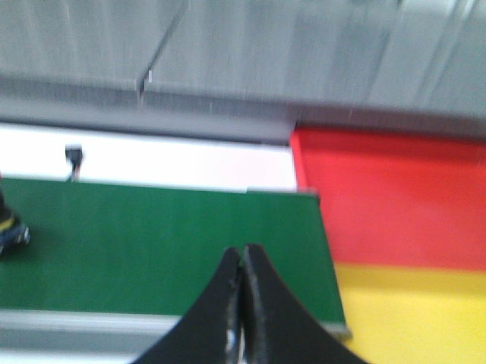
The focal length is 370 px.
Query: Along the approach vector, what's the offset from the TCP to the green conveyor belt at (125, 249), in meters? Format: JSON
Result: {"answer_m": 0.180}
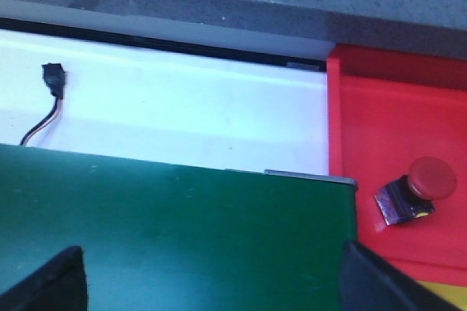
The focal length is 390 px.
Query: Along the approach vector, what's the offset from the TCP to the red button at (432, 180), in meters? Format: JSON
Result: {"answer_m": 0.200}
